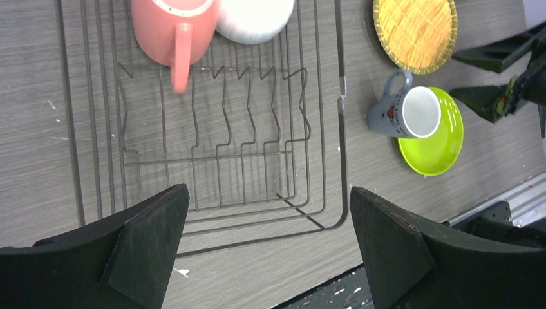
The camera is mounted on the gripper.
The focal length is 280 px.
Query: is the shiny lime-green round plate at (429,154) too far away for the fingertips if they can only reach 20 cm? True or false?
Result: True
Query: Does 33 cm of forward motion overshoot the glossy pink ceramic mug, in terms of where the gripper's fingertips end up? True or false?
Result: True
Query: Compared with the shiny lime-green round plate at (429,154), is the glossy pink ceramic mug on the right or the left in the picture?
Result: Left
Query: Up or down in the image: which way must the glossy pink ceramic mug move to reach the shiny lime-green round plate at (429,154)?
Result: Down
